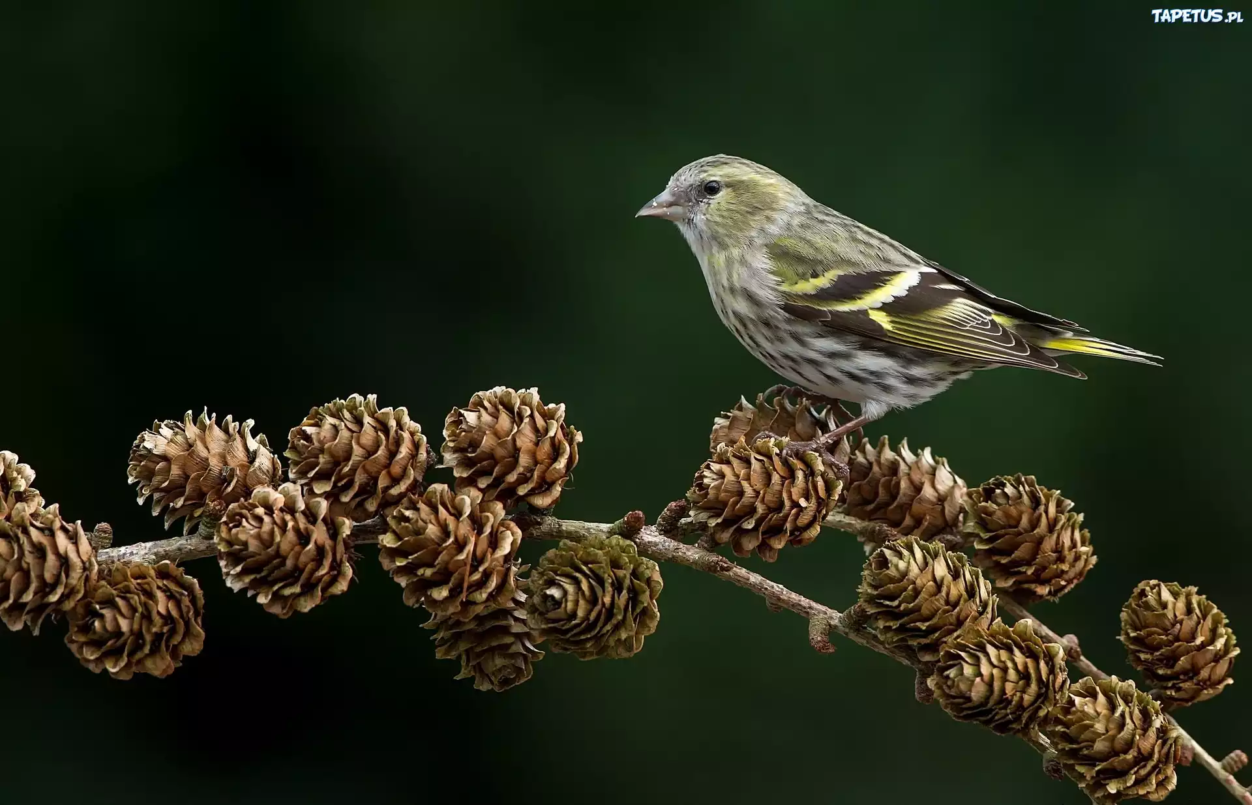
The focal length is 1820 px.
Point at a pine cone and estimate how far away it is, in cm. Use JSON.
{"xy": [199, 466], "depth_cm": 39.9}
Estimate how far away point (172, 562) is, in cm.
38.9
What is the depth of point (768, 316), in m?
0.569
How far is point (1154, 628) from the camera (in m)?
0.413
